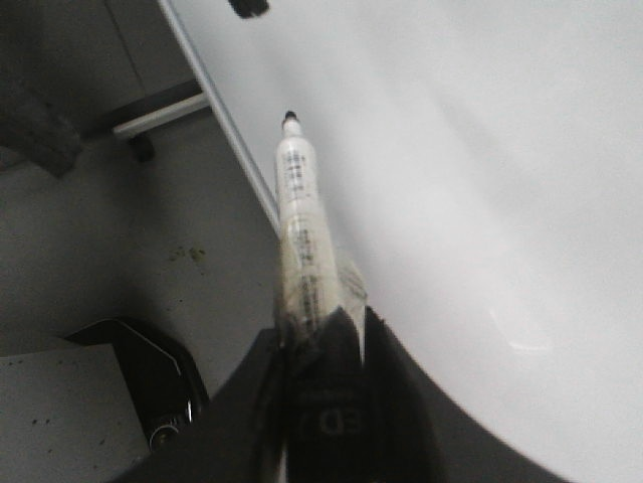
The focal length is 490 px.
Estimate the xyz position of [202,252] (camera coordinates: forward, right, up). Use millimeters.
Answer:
(1112, -260, -50)

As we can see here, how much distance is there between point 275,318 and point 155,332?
952 mm

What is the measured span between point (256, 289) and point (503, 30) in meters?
0.87

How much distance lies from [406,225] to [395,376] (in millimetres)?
247

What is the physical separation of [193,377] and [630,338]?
0.86 m

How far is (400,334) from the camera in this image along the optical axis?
0.35 m

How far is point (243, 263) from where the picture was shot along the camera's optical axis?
43.57 inches

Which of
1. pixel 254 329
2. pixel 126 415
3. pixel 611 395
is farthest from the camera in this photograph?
pixel 254 329

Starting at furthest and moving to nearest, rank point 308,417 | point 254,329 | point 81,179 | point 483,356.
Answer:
point 81,179
point 254,329
point 483,356
point 308,417

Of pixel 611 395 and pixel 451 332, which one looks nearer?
pixel 611 395

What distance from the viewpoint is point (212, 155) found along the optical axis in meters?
1.21

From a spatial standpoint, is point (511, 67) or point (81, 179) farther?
point (81, 179)

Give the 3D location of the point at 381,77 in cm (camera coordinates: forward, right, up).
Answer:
(32.9, 4.2, 10.1)

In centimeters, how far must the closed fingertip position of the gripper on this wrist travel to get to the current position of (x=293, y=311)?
1.7

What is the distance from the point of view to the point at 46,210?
112.8cm

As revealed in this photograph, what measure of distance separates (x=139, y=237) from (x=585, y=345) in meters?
1.01

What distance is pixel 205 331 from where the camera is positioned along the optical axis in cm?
104.8

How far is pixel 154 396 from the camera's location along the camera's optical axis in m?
0.88

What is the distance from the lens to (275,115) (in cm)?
41.1

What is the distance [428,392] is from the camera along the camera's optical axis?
3.37 inches

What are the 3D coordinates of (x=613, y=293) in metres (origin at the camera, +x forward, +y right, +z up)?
(0.256, 0.151, -0.032)

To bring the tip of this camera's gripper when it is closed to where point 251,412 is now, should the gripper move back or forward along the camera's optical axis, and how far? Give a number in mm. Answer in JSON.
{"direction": "back", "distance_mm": 38}

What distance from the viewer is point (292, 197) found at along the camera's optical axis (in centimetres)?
14.5

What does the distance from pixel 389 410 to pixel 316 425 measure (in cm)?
1.3

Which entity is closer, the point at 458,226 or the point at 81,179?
the point at 458,226

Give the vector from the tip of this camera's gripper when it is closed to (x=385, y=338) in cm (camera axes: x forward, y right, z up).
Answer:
(-0.7, 1.2, 0.8)

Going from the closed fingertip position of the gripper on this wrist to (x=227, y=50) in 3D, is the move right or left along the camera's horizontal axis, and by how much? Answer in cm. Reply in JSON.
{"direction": "left", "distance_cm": 8.4}
